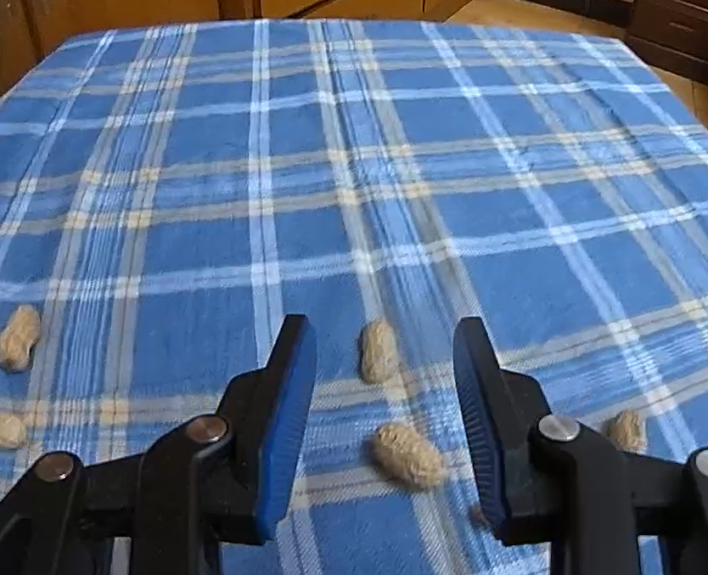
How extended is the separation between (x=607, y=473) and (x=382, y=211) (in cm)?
21.1

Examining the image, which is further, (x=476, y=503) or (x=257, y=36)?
(x=257, y=36)

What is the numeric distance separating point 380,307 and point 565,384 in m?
0.086

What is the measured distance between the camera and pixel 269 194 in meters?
0.275

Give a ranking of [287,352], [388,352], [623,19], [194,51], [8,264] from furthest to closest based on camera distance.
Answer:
[623,19] > [194,51] > [8,264] > [388,352] > [287,352]

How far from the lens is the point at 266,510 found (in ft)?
0.238

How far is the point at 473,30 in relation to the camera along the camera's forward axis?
429 millimetres

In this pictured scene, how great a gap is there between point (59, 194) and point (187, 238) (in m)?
0.097

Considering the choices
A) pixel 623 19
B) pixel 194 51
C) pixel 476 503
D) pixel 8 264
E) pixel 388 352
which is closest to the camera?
pixel 476 503

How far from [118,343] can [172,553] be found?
172 millimetres

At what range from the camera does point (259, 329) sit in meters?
0.219

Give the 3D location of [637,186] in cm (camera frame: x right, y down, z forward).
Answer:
(17.3, -5.7, 28.2)

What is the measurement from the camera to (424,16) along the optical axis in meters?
1.531

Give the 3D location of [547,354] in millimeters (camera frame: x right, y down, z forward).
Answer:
(81, 30, 209)

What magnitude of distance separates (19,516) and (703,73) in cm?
210.4

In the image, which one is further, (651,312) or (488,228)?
(488,228)

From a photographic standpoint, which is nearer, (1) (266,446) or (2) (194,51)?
(1) (266,446)

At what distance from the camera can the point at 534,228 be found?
259mm

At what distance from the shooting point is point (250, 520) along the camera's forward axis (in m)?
0.070

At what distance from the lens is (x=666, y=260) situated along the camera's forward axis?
0.793 ft

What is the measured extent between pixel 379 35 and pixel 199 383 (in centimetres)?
34.3

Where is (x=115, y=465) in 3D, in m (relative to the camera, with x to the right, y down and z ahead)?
(-0.040, 0.032, 0.079)

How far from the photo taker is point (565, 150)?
30.5 centimetres
